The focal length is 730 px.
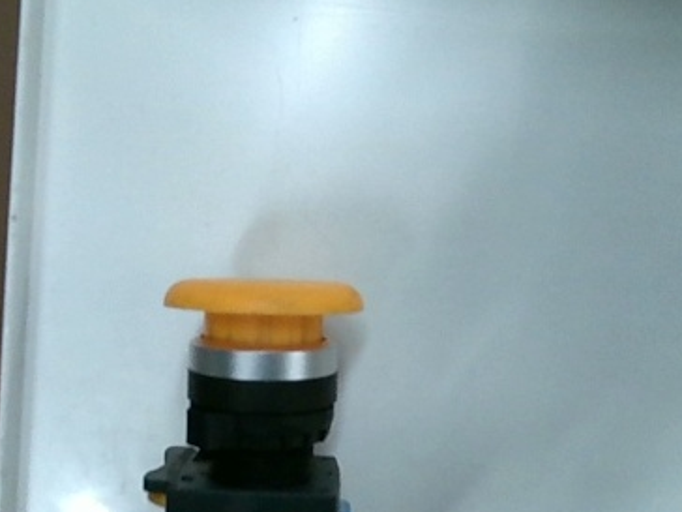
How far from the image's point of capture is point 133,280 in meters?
0.203

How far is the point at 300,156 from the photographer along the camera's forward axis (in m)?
0.201

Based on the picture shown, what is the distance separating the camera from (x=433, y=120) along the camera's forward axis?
0.201 m

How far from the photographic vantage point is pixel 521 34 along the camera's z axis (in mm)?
200

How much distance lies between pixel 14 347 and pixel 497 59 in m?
0.157

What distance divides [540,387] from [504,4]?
0.104 meters

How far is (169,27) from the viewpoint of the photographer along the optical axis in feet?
0.654

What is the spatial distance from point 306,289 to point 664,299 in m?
0.107

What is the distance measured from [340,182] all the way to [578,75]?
7.0 centimetres

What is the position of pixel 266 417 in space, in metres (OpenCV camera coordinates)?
(-0.015, 0.032, 0.141)

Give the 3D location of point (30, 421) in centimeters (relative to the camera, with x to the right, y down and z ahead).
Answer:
(-9.1, 4.8, 20.5)

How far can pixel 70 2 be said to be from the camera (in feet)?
0.655

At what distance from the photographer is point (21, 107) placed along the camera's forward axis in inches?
7.76

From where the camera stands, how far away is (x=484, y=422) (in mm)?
203

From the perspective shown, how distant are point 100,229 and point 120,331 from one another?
2.9 cm

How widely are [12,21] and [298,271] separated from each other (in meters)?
0.107

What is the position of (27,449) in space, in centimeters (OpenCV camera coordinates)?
(-9.3, 5.7, 20.6)

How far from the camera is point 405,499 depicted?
0.204 m
